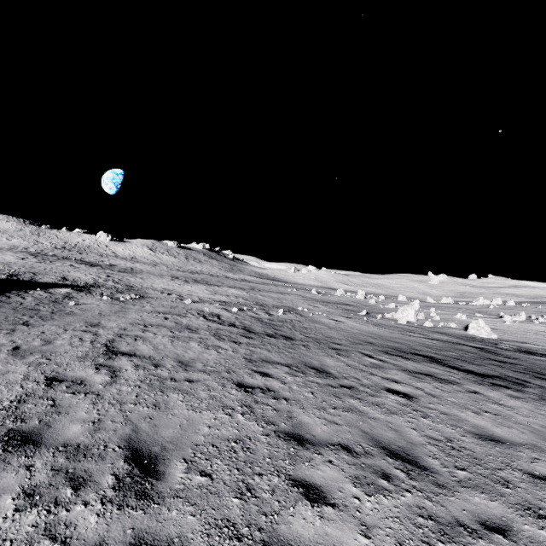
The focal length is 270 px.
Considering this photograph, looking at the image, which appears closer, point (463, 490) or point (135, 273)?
point (463, 490)

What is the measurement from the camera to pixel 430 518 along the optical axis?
344 cm

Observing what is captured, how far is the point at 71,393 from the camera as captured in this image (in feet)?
17.7

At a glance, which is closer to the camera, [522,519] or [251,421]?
[522,519]

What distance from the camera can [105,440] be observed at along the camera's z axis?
13.6 ft

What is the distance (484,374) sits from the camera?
10328 mm

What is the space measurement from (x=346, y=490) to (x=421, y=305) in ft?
140

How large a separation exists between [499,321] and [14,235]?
87.9 m

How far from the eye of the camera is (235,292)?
3148 centimetres

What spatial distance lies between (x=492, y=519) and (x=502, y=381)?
8.24 m

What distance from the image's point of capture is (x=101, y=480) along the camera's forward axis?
341cm

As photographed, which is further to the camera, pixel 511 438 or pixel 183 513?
pixel 511 438

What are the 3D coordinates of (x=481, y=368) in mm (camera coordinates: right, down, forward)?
(8643, 3942, 11312)

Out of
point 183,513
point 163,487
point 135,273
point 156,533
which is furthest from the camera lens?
point 135,273

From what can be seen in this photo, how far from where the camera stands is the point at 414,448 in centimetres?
493

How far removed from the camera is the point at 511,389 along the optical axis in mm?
9000

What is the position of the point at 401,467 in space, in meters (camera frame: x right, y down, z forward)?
(2.05, 3.10, 4.37)

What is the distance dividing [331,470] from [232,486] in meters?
1.51

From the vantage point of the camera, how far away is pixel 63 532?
2727 millimetres

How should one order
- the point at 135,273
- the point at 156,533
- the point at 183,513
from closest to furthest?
the point at 156,533
the point at 183,513
the point at 135,273

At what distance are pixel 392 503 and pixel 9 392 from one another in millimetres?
6801

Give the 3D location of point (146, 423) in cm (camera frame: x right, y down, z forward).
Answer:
(-218, 260, 471)

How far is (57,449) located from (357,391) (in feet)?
20.7
